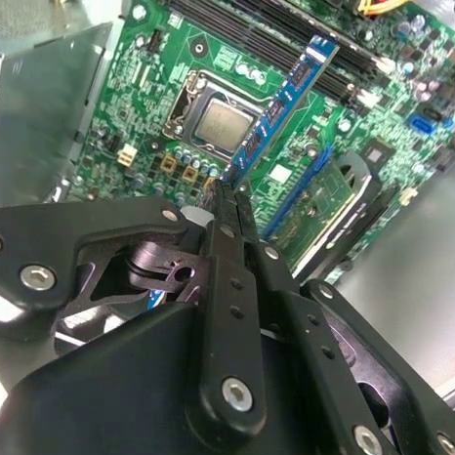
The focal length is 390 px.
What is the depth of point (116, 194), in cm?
31.5
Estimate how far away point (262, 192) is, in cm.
30.6
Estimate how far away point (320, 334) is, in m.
0.092
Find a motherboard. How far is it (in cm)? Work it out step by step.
Pixel: (388, 119)
Endpoints: (113, 59), (445, 171)
Size in the image = sqrt((445 - 113)**2 + (171 - 59)**2) = 350 px
Real size ~ 24.6 cm
Distance = focal length * real size / size in the image = 390 * 24.6 / 350 = 27.4 cm
